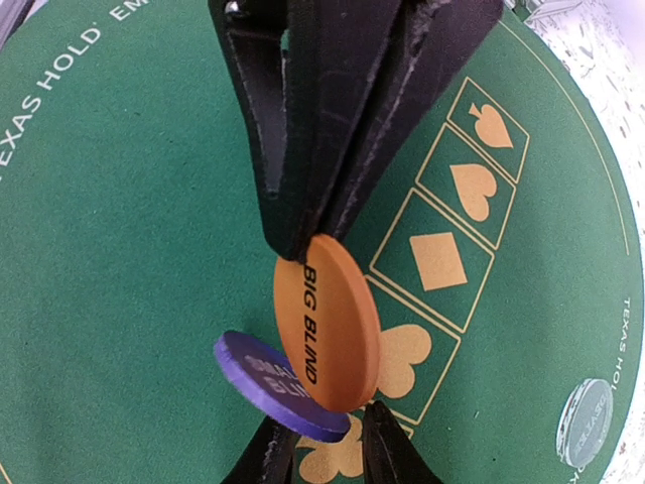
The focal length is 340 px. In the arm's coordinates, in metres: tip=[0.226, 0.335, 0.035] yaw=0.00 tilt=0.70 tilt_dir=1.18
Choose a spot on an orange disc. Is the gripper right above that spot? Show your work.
Orange disc: pixel (328, 323)
Going straight down, the gripper lands at: (328, 415)
Offset right in the image ≈ -0.005 m
Offset up in the image ≈ 0.029 m
Image right, in the arm's axes = (cos(yaw), sin(yaw)) = (cos(0.00), sin(0.00)) = (1.000, 0.000)
Image up, in the arm's axes = (-sin(yaw), cos(yaw)) = (0.000, 1.000)
Move = offset right × image right + offset up × image up = -0.005 × (1.000, 0.000) + 0.029 × (0.000, 1.000) = (-0.005, 0.029) m
New position = tip + move = (0.226, 0.335) + (-0.005, 0.029) = (0.221, 0.364) m
Distance to move = √((-0.005)² + 0.029²) = 0.029 m
Lined up (within 0.02 m)? 0.029 ≥ 0.02, so no
